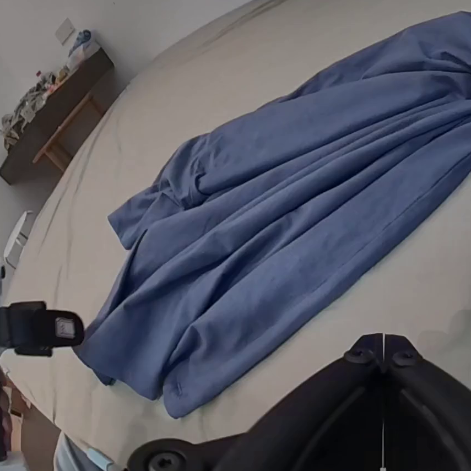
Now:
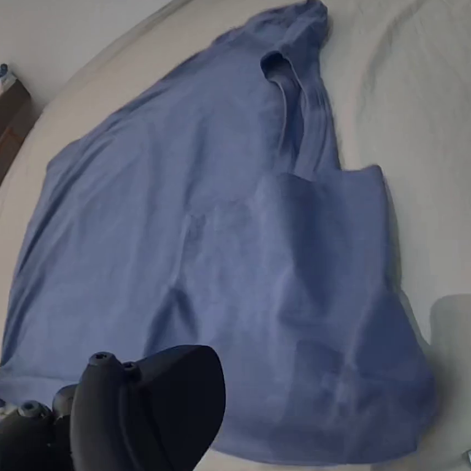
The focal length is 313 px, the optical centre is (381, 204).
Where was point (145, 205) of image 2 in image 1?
[379, 226]
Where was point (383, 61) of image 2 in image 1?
out of view
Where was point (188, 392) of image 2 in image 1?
on the gripper
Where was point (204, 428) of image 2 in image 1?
on the gripper
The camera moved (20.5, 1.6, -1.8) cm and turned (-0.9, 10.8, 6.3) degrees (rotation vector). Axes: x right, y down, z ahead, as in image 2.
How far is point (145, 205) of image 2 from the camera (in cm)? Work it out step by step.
Same point in image 1: (379, 226)
Lens distortion: too large to triangulate
Depth ~ 27.6 cm
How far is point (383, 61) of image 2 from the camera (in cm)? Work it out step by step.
Same point in image 1: out of view, so can't triangulate
Depth ~ 32.2 cm
